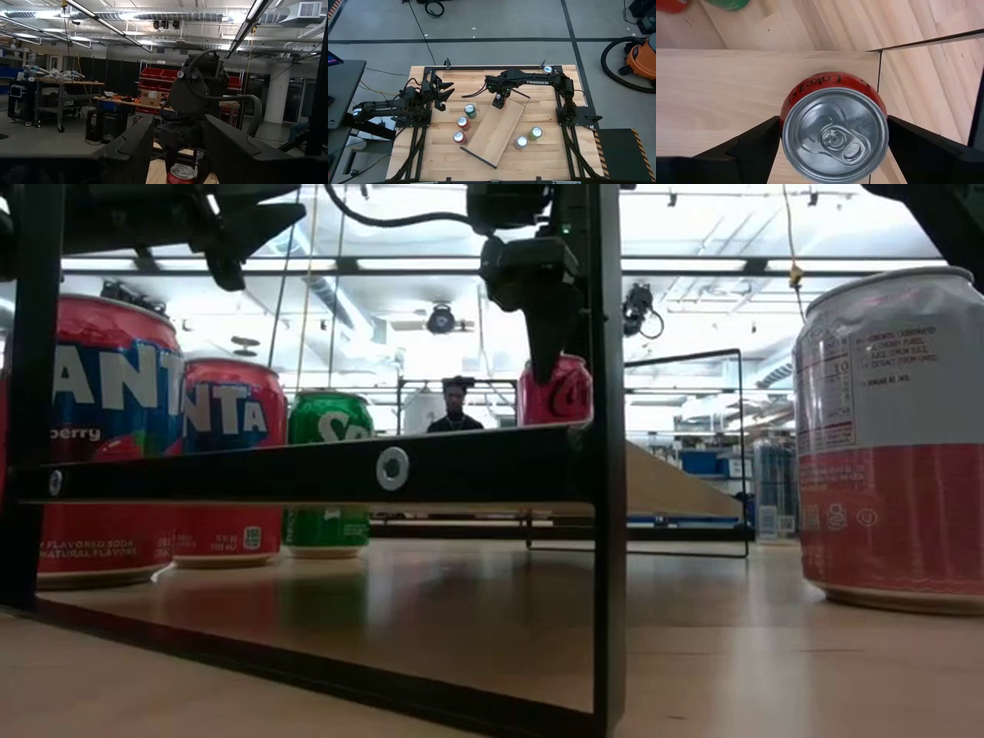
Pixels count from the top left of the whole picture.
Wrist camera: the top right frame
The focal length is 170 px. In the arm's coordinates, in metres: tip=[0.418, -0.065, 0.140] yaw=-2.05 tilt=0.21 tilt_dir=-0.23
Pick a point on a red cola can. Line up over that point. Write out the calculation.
Red cola can: at (832, 133)
Spot straight below the gripper: (834, 121)
Error right in the image ≈ -0.002 m
Error up in the image ≈ -0.003 m
Image right, in the arm's axes = (cos(yaw), sin(yaw)) = (cos(-2.05), sin(-2.05)) = (-0.461, -0.887)
Image up, in the arm's axes = (-sin(yaw), cos(yaw)) = (0.887, -0.461)
Move = error right × image right + error up × image up = -0.002 × (-0.461, -0.887) + (-0.003) × (0.887, -0.461) = (-0.002, 0.003) m
Goal = tip + move = (0.418, -0.065) + (-0.002, 0.003) = (0.416, -0.062) m
Length of the move = √((-0.002)² + 0.003²) = 0.004 m
Lined up before the move (within 0.02 m)? 0.004 < 0.02, so yes
